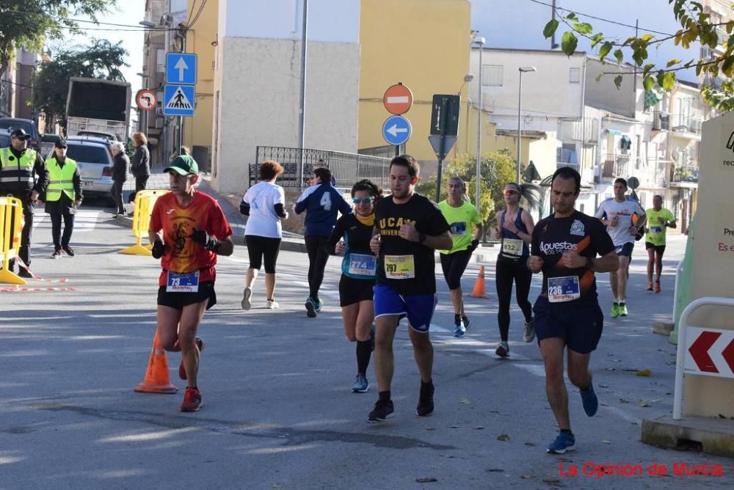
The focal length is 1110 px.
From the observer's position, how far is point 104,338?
11.2 m

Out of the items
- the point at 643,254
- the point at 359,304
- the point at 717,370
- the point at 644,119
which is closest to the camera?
the point at 717,370

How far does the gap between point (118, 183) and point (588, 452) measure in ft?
68.6

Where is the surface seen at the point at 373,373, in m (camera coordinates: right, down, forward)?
(0.06, 1.16, 10.05)

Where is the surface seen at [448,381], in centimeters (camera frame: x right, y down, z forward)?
(71, 119, 968)

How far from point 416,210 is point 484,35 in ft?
219

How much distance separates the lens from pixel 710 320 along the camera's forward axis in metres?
7.61

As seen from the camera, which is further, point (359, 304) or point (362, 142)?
point (362, 142)

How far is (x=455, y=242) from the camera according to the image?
12.9 metres

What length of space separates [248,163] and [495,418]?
2627 centimetres

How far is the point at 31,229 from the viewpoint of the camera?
15820 mm

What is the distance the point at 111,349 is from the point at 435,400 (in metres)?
3.49

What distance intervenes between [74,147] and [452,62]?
22.4m

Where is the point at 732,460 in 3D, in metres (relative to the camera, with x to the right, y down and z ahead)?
(2.35, 1.39, 7.15)

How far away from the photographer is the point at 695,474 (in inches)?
264

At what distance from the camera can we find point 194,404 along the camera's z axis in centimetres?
785

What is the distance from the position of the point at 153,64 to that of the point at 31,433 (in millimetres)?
65295

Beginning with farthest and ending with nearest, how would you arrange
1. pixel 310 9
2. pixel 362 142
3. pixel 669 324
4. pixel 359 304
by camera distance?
pixel 362 142 → pixel 310 9 → pixel 669 324 → pixel 359 304

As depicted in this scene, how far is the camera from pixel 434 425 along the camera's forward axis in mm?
7816

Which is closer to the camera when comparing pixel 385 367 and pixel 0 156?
pixel 385 367

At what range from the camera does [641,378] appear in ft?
34.8

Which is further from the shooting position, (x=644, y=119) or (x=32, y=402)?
(x=644, y=119)

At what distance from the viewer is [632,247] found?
54.3 ft
